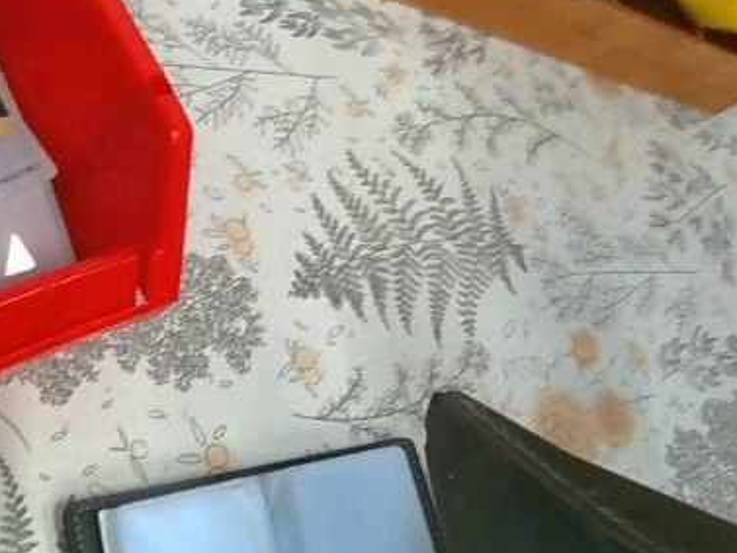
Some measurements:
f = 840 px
> Work out how far the point at (178, 40) is from the point at (388, 192). Measure in centimetres.
12.2cm.
> Taking depth into account, what's the distance between the point at (608, 221) and the point at (335, 415)? Measure in centimetres.
25.1cm.
> I'm trying to tell which is farther from the camera, the point at (589, 212) or the point at (335, 415).
The point at (589, 212).
> Is the point at (456, 73) more distant from the camera than 100cm? Yes or no?
No.
